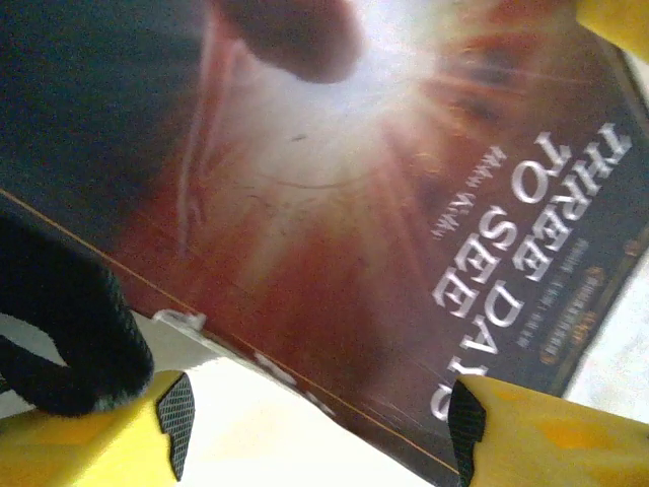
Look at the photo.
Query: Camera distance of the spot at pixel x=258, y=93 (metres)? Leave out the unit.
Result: 0.083
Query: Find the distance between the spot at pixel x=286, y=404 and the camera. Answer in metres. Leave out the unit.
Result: 0.118
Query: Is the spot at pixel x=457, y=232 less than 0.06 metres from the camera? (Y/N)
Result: N
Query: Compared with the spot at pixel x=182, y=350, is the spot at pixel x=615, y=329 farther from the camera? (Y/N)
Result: Y
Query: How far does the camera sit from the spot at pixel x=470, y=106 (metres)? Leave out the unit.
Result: 0.106
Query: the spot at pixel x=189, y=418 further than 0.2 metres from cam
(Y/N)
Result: N
